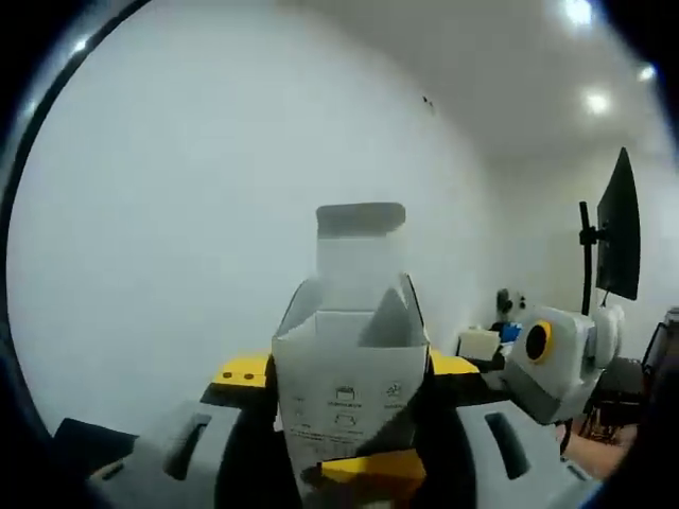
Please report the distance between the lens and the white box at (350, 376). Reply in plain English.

75 mm, roughly.

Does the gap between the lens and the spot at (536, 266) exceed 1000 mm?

yes

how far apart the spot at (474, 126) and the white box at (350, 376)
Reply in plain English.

2135 mm

